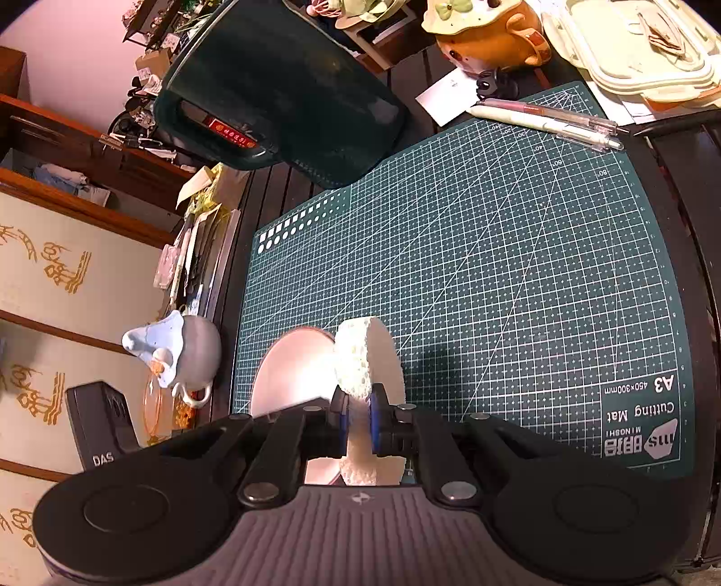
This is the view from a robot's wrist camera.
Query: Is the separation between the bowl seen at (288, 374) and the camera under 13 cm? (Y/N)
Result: N
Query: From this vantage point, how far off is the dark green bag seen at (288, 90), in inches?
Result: 9.7 in
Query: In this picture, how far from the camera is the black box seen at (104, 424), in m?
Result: 0.159 m
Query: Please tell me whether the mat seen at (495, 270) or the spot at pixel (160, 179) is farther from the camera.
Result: the spot at pixel (160, 179)
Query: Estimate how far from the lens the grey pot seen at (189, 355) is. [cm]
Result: 38.9 cm
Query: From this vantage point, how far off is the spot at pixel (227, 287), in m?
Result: 0.486 m
